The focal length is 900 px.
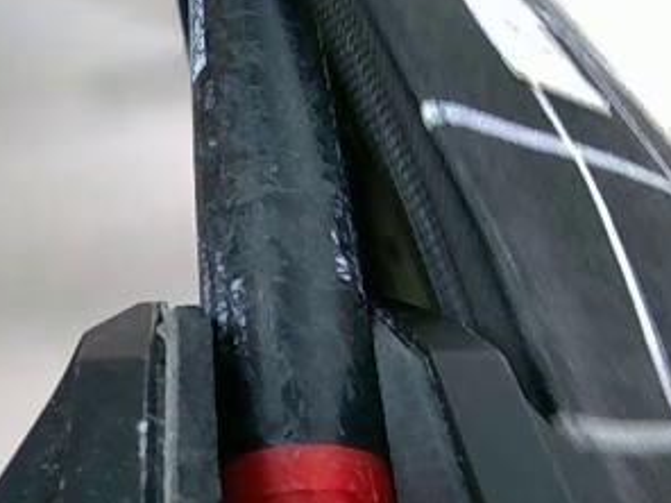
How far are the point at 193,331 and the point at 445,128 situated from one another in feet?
0.13

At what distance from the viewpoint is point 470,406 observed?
71mm

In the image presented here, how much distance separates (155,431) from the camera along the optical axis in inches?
2.64

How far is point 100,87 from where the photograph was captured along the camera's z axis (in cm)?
25.2

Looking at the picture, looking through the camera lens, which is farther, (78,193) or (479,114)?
(78,193)

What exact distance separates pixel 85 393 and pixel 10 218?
0.18 metres

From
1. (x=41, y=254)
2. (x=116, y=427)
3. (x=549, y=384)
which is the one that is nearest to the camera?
(x=116, y=427)

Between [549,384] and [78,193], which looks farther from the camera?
[78,193]

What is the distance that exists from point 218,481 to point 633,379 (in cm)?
6.3

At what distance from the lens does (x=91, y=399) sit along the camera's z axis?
0.07 metres

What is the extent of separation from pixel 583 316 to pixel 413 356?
1.60 inches

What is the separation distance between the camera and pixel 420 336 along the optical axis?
80mm

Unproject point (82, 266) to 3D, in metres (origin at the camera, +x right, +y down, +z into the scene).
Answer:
(-0.064, 0.004, 0.223)

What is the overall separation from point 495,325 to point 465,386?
2.3 cm

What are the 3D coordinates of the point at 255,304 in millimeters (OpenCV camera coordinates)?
(-8, 5, 84)

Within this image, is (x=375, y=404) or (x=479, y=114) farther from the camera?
(x=479, y=114)

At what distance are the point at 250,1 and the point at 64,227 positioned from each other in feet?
0.45

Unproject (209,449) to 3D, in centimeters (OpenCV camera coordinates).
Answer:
(-1.0, 1.5, 6.8)

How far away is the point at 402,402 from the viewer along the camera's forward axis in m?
0.08

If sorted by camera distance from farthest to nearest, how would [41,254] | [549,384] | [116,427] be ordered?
1. [41,254]
2. [549,384]
3. [116,427]

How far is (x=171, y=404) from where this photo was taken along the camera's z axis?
71mm

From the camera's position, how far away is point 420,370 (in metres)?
0.07

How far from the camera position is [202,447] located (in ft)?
0.22
